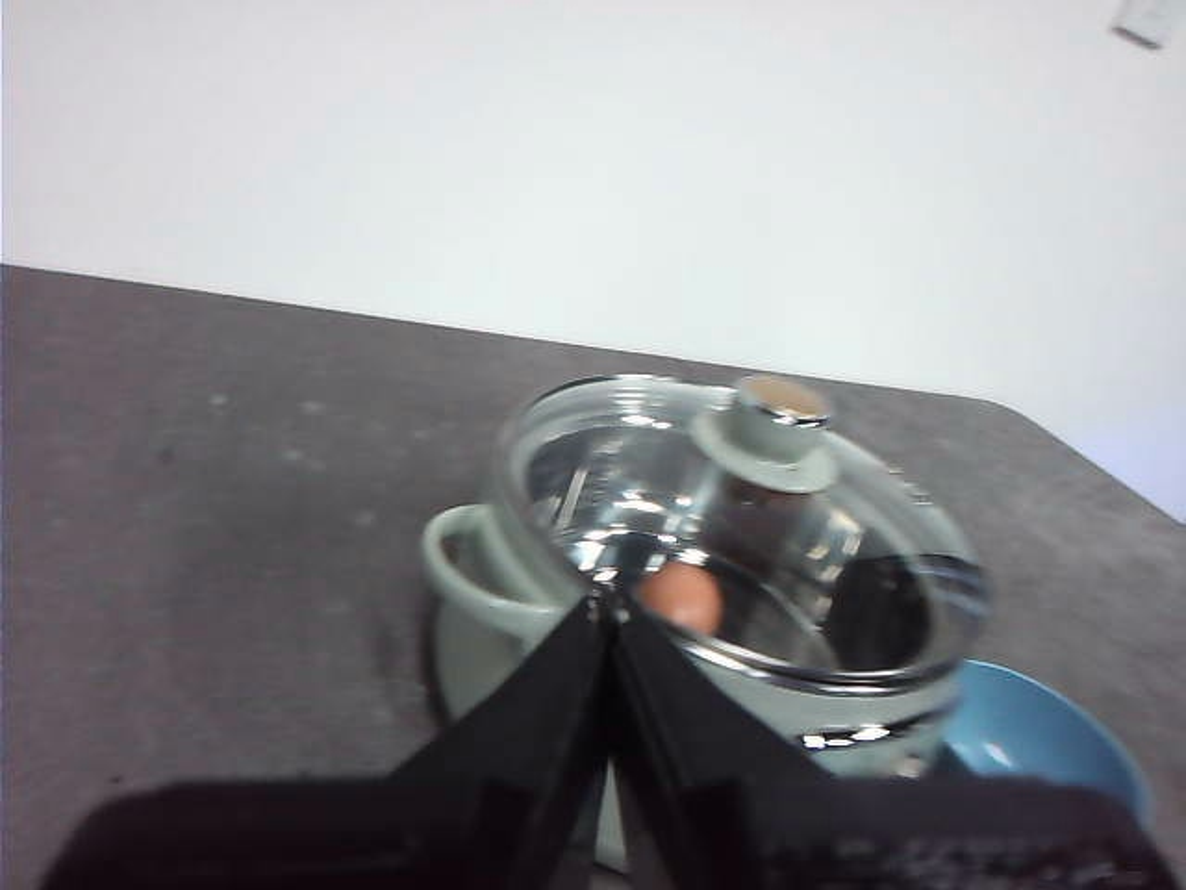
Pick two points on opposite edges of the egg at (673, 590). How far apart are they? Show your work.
Physical span ≈ 4.1 cm
Edge pixels: (643, 578), (720, 609)
Apparent span = sqrt((720 - 643)^2 + (609 - 578)^2) = 83 px
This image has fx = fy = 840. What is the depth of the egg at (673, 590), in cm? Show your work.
Distance from the camera = focal length * physical span / apparent span = 840 * 4.1 / 83 = 41.5 cm
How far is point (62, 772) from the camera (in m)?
0.332
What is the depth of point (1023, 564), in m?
0.759
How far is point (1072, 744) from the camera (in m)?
0.467
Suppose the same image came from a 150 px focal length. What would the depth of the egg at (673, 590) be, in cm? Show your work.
Distance from the camera = focal length * physical span / apparent span = 150 * 4.1 / 83 = 7.4 cm
